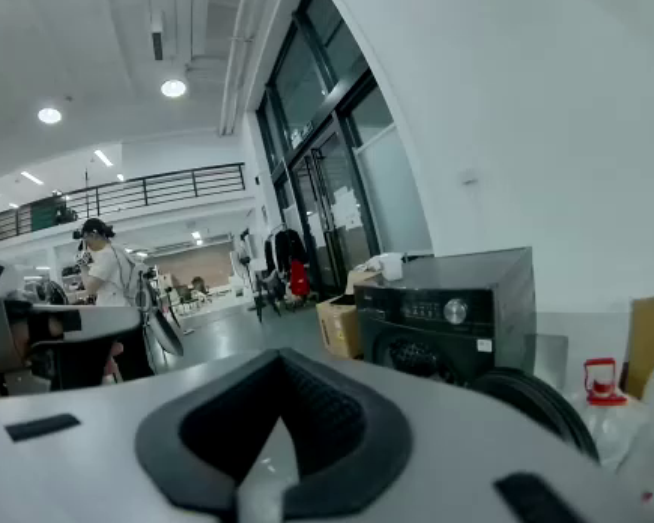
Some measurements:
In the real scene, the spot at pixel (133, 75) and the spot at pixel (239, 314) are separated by 5.33 metres, point to point.
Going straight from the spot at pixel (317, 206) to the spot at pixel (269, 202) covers 1.65 metres.
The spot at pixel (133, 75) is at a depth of 2.51 metres.
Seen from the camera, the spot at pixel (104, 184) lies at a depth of 3.47 metres.
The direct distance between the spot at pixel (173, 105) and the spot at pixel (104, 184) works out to 2.50 metres.
